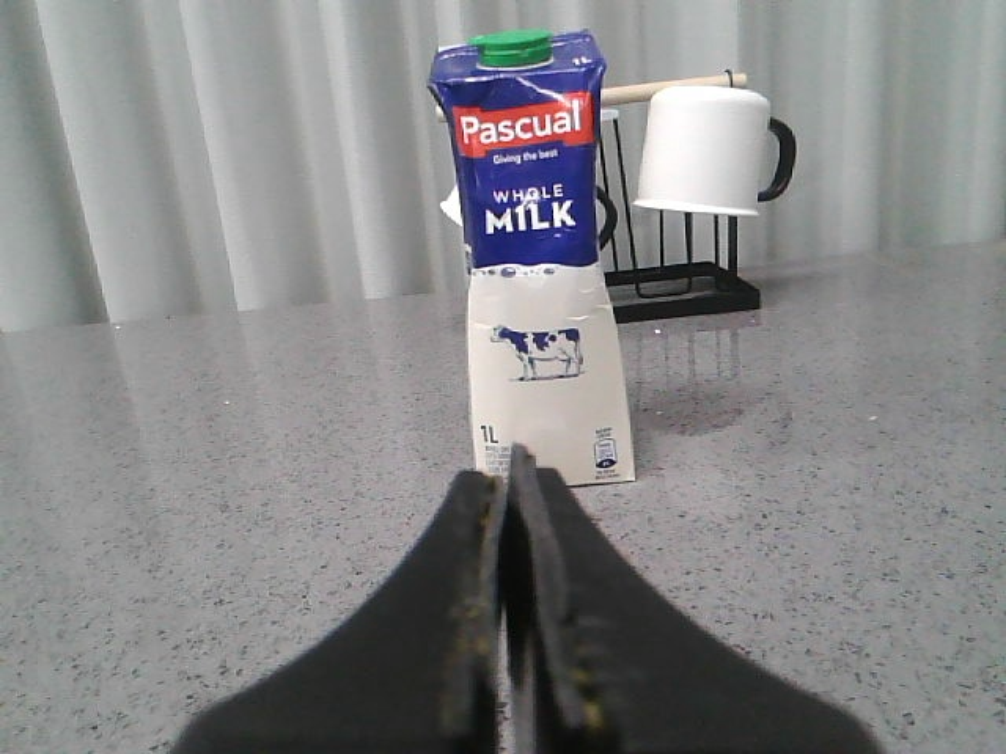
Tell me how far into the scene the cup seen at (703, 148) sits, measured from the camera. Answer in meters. 0.553 meters
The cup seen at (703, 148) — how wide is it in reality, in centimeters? 8.6 centimeters
